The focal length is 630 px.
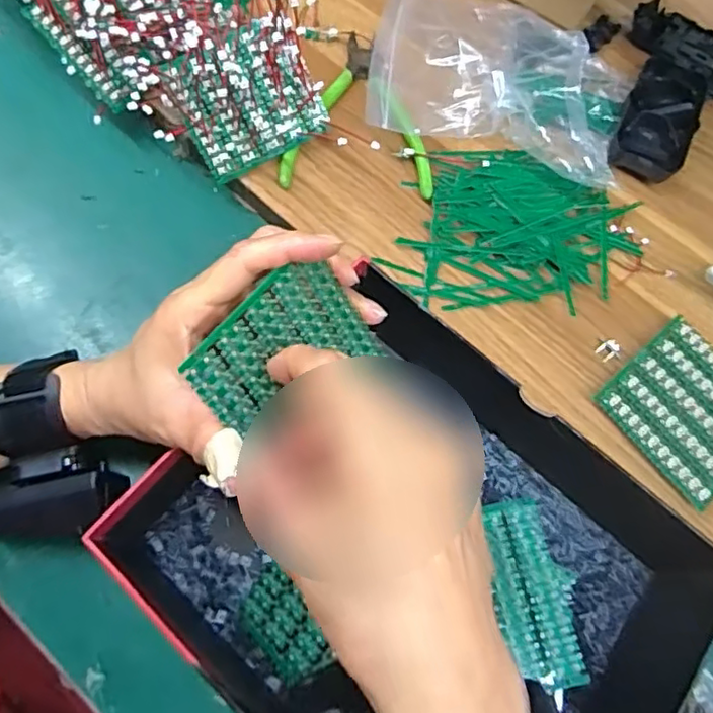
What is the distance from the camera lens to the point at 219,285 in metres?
0.280

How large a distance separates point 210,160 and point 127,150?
0.084 metres

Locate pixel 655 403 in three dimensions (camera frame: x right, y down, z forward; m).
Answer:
(0.179, 0.024, 0.383)

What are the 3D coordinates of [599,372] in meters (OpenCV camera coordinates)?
(0.152, 0.006, 0.397)

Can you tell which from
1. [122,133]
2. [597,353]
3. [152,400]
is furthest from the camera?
[122,133]

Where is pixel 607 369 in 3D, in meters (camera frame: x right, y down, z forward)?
(0.157, 0.004, 0.397)

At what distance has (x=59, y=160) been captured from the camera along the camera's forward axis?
43.7 centimetres

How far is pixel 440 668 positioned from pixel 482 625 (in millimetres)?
19

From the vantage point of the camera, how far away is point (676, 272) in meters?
0.423

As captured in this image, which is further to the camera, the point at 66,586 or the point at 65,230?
the point at 65,230

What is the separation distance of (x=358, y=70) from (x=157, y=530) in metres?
0.335

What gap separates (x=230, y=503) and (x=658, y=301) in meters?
0.300

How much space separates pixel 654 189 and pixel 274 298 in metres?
0.317

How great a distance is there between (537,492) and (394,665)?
8.14 inches

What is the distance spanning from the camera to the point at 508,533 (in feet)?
1.135

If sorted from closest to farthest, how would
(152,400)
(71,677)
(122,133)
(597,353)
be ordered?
(152,400), (71,677), (597,353), (122,133)

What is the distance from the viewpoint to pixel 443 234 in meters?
0.411

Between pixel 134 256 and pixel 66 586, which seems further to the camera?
pixel 134 256

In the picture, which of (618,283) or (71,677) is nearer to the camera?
(71,677)

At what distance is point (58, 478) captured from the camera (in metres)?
0.335

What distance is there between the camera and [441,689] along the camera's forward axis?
0.209 m

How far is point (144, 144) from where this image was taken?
0.441 metres

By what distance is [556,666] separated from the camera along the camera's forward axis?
31.7cm
